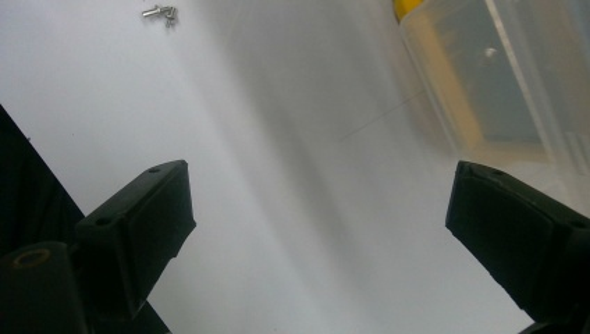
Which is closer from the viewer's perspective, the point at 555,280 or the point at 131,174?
the point at 555,280

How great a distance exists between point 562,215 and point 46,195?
39.3cm

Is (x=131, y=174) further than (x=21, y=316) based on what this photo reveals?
Yes

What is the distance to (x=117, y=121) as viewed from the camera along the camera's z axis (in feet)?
0.773

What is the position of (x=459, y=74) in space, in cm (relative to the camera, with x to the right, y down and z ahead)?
(13.3, -7.5, 24.1)

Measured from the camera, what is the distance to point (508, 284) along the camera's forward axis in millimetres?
76

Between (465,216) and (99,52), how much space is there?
0.263 meters

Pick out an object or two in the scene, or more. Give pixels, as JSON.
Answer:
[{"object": "screw", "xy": [160, 11]}, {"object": "clear drawer", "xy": [501, 77]}]

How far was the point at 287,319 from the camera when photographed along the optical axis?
0.280m

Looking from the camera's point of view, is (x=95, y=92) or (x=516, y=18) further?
(x=95, y=92)

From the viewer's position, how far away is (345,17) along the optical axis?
0.831 ft

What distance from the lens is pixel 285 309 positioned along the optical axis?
0.279m

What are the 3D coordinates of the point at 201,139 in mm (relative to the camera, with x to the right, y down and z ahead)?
(-76, -23, 247)

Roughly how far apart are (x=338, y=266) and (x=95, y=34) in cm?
27.8

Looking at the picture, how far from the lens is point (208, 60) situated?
241mm

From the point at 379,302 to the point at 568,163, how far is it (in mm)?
193

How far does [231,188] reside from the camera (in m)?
0.257

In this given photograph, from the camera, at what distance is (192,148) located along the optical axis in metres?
0.247
